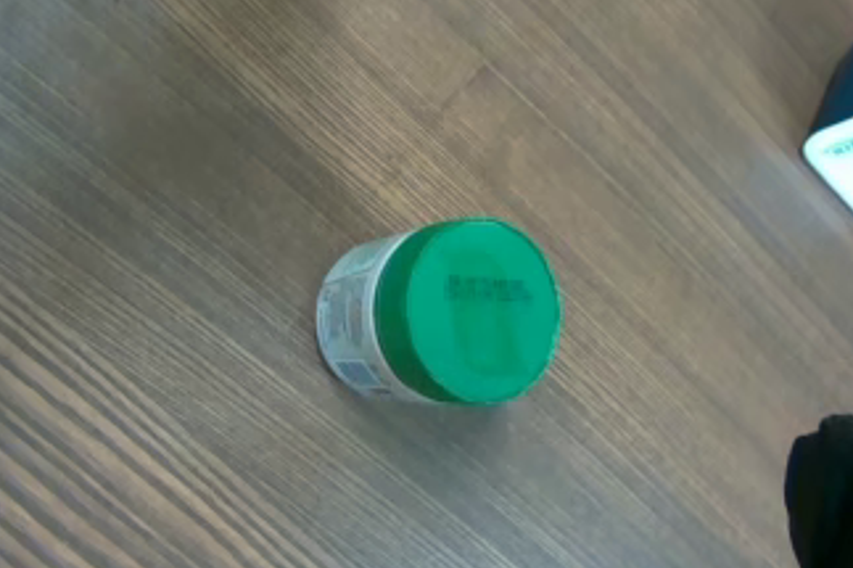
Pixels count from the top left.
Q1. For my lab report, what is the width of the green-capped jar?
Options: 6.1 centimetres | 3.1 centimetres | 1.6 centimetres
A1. 6.1 centimetres

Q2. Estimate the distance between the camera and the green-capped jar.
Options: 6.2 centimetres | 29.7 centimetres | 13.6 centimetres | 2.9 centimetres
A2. 29.7 centimetres

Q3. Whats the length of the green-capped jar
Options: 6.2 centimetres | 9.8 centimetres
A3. 9.8 centimetres

